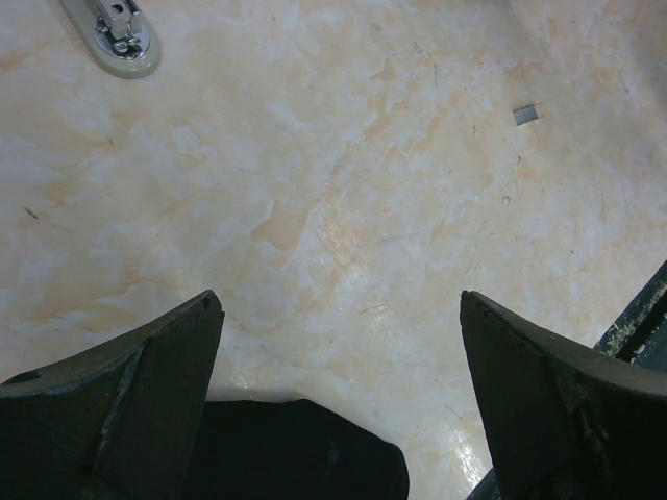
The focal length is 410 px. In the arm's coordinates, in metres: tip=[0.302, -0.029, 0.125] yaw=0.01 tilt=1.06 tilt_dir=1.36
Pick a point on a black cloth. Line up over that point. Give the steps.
Black cloth: pixel (295, 450)
Spot straight below the gripper: (278, 307)
Offset right in the image ≈ 0.009 m
Offset up in the image ≈ -0.083 m
Image right, in the arm's axes = (cos(yaw), sin(yaw)) = (cos(0.01), sin(0.01)) = (1.000, 0.010)
Image up, in the arm's axes = (-sin(yaw), cos(yaw)) = (-0.010, 1.000)
Move = offset right × image right + offset up × image up = 0.009 × (1.000, 0.010) + (-0.083) × (-0.010, 1.000) = (0.010, -0.083) m
Goal = tip + move = (0.302, -0.029) + (0.010, -0.083) = (0.312, -0.112) m
Distance to move = √(0.010² + (-0.083)²) = 0.084 m
Lined up before moving (within 0.02 m)? 0.084 ≥ 0.02, so no
